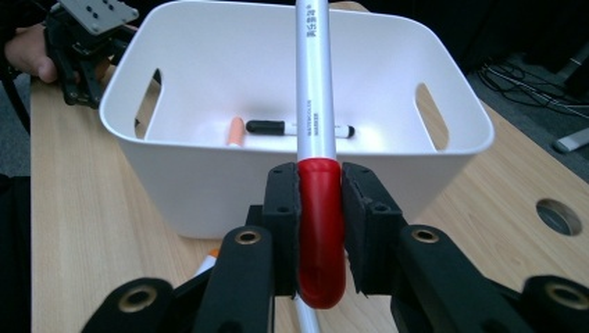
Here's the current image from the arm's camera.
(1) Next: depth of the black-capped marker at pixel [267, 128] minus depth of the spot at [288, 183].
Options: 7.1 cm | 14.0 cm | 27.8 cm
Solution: 27.8 cm
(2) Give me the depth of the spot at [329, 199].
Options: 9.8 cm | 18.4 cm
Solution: 9.8 cm
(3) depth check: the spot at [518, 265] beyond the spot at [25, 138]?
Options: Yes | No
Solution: No
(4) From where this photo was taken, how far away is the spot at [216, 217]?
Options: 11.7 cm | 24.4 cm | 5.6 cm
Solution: 24.4 cm
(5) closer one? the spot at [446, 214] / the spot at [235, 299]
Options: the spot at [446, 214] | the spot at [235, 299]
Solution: the spot at [235, 299]
